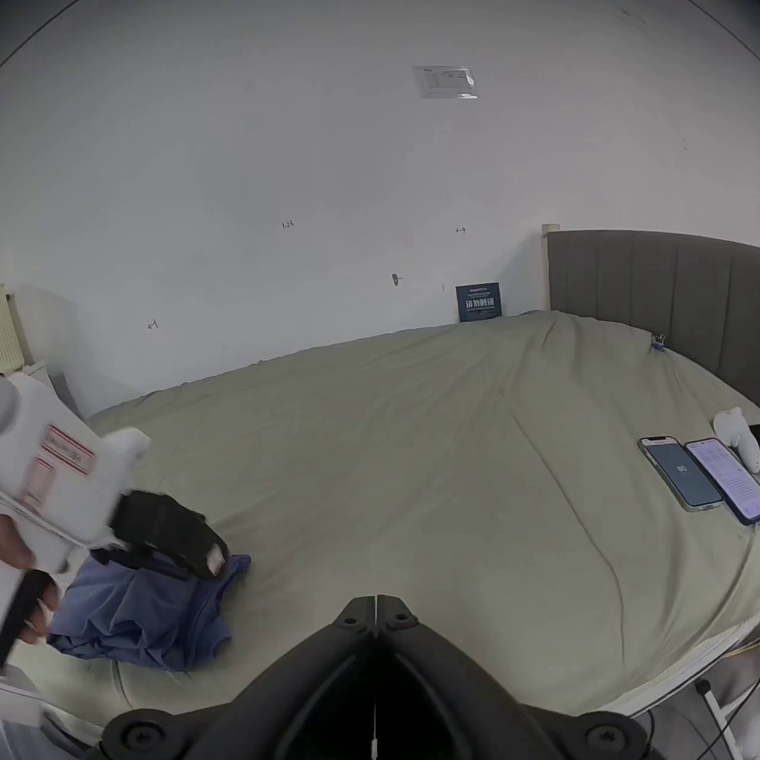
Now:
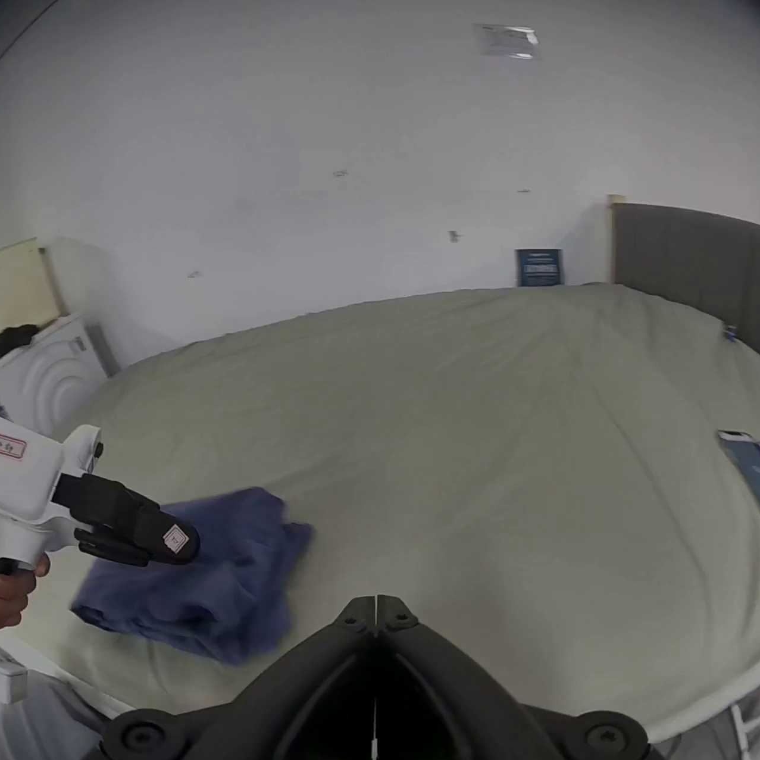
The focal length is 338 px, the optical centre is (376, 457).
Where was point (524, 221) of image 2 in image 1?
[462, 259]
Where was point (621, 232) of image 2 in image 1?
[554, 259]
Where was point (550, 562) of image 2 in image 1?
[464, 573]
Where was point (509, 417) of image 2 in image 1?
[433, 448]
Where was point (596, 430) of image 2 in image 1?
[515, 452]
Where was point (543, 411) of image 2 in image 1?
[465, 440]
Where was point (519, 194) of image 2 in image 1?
[456, 233]
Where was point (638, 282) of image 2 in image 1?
[573, 306]
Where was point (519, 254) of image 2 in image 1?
[459, 291]
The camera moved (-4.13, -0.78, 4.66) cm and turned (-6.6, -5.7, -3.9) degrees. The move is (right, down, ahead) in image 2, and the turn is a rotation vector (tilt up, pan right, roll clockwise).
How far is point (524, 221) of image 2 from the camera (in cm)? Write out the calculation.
Match in image 1: (462, 259)
Lens distortion: too large to triangulate
Depth by eye ≈ 93.4 cm
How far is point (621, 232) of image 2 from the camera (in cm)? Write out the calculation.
Match in image 1: (554, 259)
Lens distortion: too large to triangulate
Depth by eye ≈ 76.7 cm
